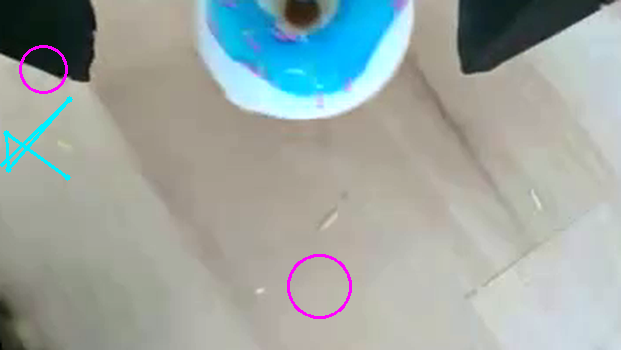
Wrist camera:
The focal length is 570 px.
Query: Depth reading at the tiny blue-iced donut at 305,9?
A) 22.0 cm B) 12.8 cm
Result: B) 12.8 cm
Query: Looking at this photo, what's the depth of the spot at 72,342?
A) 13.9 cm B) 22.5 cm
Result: A) 13.9 cm
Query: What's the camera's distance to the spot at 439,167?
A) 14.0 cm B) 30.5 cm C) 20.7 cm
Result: A) 14.0 cm
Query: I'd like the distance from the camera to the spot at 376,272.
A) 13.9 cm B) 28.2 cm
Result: A) 13.9 cm
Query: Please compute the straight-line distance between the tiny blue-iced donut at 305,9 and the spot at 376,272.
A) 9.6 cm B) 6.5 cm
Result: B) 6.5 cm
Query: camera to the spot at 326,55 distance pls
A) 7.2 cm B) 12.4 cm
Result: B) 12.4 cm
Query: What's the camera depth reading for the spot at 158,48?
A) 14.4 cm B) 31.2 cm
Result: A) 14.4 cm
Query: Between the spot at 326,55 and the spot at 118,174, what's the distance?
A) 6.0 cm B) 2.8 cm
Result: A) 6.0 cm
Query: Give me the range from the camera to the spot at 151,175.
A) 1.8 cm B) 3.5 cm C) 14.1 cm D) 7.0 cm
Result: C) 14.1 cm
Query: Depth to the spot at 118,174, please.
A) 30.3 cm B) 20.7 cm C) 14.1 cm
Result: C) 14.1 cm
